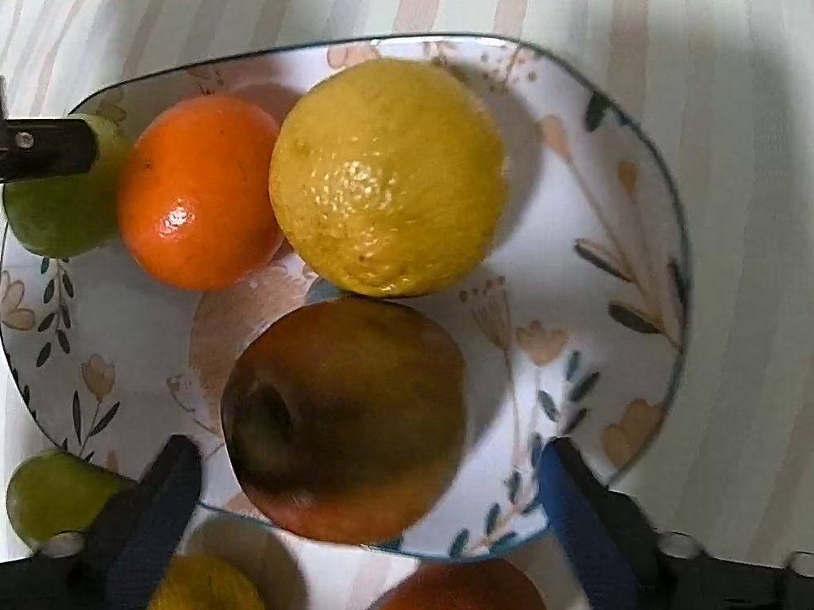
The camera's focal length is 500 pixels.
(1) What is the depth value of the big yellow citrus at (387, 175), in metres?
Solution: That's 0.104 metres.
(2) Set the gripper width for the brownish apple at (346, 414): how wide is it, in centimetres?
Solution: 5.8 centimetres or so.
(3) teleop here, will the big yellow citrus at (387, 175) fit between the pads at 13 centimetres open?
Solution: Yes.
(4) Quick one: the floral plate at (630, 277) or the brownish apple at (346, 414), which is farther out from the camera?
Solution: The floral plate is further.
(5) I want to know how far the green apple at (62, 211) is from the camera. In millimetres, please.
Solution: Its depth is about 155 millimetres.
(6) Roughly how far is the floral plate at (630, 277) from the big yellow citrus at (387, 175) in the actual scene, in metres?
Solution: 0.077 metres
